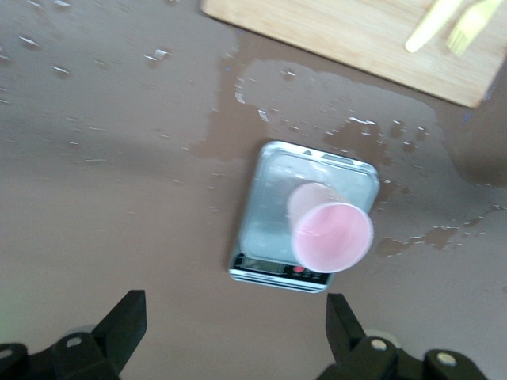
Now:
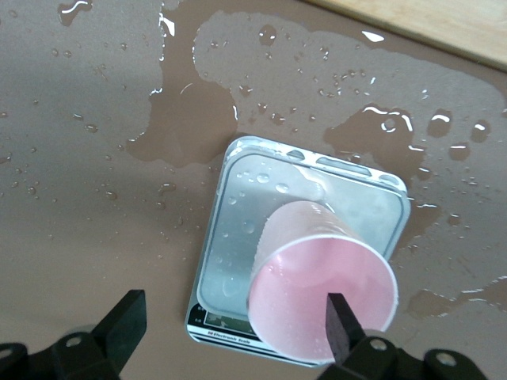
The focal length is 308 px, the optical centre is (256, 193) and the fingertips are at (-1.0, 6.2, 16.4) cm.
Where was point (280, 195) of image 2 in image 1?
[298, 179]
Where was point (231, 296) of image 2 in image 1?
[265, 246]
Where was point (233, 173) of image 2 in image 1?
[268, 166]
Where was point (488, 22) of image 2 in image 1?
[424, 70]
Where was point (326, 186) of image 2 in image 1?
[327, 173]
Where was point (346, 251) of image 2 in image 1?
[341, 212]
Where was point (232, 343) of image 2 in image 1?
[261, 279]
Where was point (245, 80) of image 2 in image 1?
[274, 103]
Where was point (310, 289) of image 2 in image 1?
[319, 237]
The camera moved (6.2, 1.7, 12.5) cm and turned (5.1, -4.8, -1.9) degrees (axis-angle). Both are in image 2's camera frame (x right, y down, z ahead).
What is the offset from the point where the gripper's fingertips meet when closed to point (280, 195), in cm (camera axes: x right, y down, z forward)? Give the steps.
Match in image 1: (298, 179)
Lens distortion: small
Corrected for the turn = (298, 179) rotated by (-5.1, 4.8, 1.9) degrees = (325, 208)
Shift in x = 325 - 280 = 45 px
Pixels from centre = 325 - 256 = 69 px
Depth = (focal length * move right - pixels from centre * move ahead) / shift = (308 * 6.2 - 69 * 12.5) / 45 = (1909.6 - 862.5) / 45 = 1047.1 / 45 = 23.3 cm
Right of the camera = (x - centre x) * depth / focal length = (280 - 256) * 23.3 / 308 = 1.8 cm
Down from the camera = (y - centre y) * depth / focal length = (195 - 193) * 23.3 / 308 = 0.2 cm
From the fingertips = (right, down, depth) - fingertips = (1.8, 0.2, 23.3) - (-1.0, 6.2, 16.4) = (2.8, -6.0, 6.9) cm
If I closed now, would that point be between the fingertips? no
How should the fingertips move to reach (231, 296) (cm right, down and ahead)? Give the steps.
Match in image 1: (265, 246)
Lens distortion: small
Corrected for the turn = (265, 246) rotated by (-5.1, 4.8, 1.9) degrees = (289, 276)
Shift in x = 289 - 231 = 58 px
Pixels from centre = 289 - 256 = 33 px
Depth = (focal length * move right - pixels from centre * move ahead) / shift = (308 * 6.2 - 33 * 12.5) / 58 = (1909.6 - 412.5) / 58 = 1497.1 / 58 = 25.8 cm
Right of the camera = (x - centre x) * depth / focal length = (231 - 256) * 25.8 / 308 = -2.1 cm
Down from the camera = (y - centre y) * depth / focal length = (296 - 193) * 25.8 / 308 = 8.6 cm
From the fingertips = (right, down, depth) - fingertips = (-2.1, 8.6, 25.8) - (-1.0, 6.2, 16.4) = (-1.1, 2.4, 9.4) cm
If I closed now, would that point be between the fingertips? no
